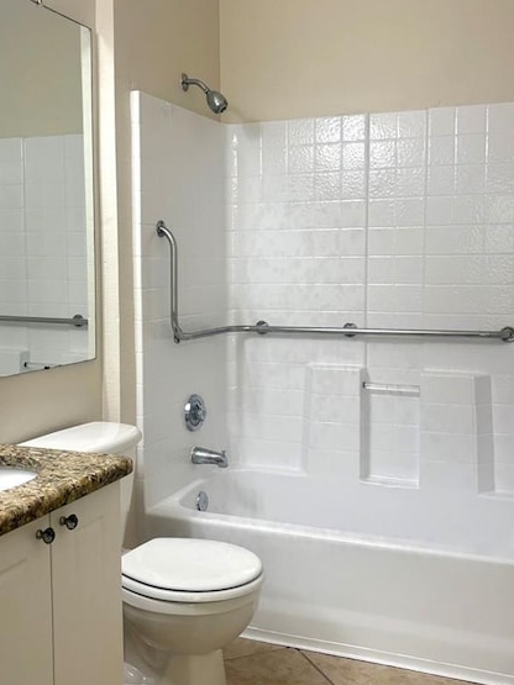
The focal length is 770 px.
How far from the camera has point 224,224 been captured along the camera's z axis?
3.17 meters

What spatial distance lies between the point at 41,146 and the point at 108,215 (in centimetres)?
33

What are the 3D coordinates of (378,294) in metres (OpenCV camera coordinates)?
(0.47, -0.19, 2.99)

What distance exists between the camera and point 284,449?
318cm

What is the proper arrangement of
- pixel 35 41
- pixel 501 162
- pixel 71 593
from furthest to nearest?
1. pixel 501 162
2. pixel 35 41
3. pixel 71 593

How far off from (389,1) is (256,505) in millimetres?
2025

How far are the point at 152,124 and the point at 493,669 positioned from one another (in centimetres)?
201

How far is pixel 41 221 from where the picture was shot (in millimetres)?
2180

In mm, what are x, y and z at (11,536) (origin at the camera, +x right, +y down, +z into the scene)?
(-429, 338, 1338)

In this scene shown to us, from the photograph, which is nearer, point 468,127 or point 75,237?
point 75,237

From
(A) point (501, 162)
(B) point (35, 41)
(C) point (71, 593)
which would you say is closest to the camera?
(C) point (71, 593)

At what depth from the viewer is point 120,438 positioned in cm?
220

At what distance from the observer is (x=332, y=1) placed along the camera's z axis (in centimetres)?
295

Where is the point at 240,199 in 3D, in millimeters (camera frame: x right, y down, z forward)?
(-70, -597, 3173)

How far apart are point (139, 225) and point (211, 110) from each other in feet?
2.23

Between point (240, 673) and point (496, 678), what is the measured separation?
76 centimetres

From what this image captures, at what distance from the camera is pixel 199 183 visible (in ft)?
9.65

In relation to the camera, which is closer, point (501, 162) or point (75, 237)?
point (75, 237)

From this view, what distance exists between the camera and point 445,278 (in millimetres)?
2897

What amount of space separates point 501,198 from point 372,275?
55 centimetres

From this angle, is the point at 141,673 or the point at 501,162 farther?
the point at 501,162

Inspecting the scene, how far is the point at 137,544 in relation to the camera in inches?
103

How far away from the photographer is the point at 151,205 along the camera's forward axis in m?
2.58
